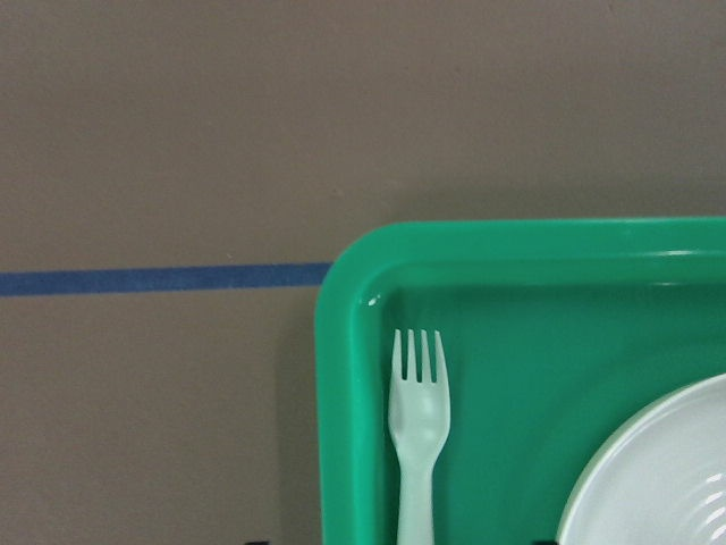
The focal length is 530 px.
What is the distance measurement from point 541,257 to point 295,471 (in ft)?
0.445

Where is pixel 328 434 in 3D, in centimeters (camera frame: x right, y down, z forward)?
(-1.3, 6.0, 19.7)

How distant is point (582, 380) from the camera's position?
0.223 meters

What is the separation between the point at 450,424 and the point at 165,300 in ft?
0.434

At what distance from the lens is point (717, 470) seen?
21.6cm

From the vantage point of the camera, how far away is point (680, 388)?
217mm

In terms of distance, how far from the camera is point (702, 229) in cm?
19.2

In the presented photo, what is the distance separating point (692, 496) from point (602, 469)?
0.040 metres

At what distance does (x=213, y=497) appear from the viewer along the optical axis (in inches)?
8.95

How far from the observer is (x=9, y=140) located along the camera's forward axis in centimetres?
22.0

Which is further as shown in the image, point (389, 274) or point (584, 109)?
point (584, 109)

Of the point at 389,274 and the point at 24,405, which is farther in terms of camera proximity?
the point at 24,405

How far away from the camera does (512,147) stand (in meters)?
0.222

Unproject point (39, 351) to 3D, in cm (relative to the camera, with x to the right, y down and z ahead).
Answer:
(-13.8, 3.3, 22.4)

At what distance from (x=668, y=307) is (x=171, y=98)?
0.741 ft

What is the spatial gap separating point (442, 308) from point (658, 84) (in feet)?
0.427

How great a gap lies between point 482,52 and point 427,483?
180 millimetres

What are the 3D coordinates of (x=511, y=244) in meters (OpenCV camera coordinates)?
(0.054, -0.011, 0.193)

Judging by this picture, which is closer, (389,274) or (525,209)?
(389,274)

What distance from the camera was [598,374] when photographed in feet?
0.732

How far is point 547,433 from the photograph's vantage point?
22.4 cm
